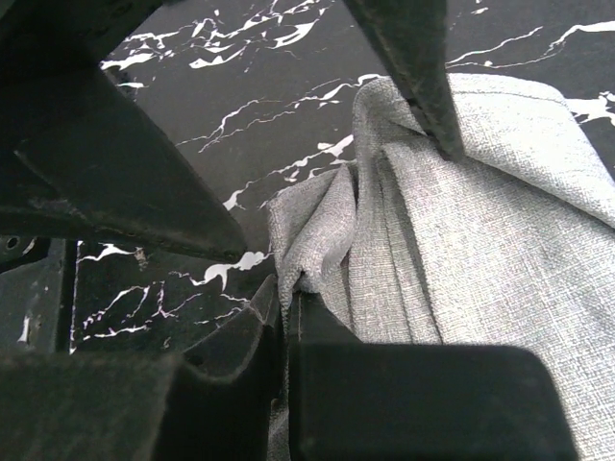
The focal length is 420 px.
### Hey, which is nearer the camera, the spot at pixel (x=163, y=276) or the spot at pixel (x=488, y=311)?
The spot at pixel (x=488, y=311)

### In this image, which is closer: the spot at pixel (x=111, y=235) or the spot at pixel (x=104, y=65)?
The spot at pixel (x=111, y=235)

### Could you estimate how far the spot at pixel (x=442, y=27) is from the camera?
8 cm

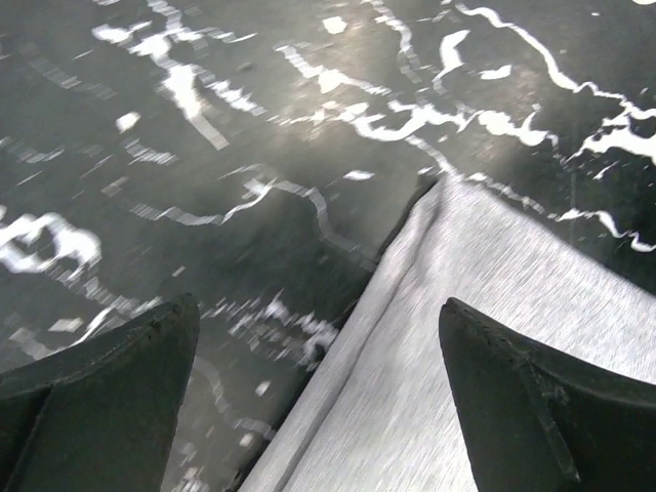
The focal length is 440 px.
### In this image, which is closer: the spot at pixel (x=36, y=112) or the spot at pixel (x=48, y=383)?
The spot at pixel (x=48, y=383)

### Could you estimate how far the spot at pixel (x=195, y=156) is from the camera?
18 cm

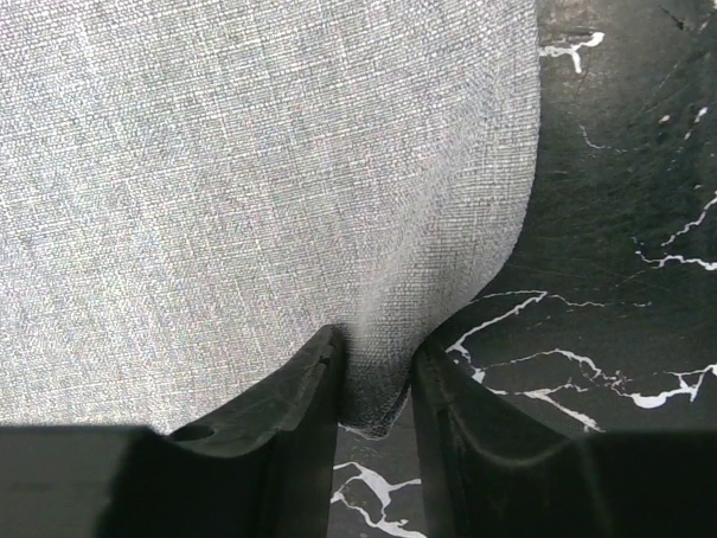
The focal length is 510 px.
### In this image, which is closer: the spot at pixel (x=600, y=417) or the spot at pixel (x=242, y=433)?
The spot at pixel (x=242, y=433)

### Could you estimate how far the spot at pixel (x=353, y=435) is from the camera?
17 cm

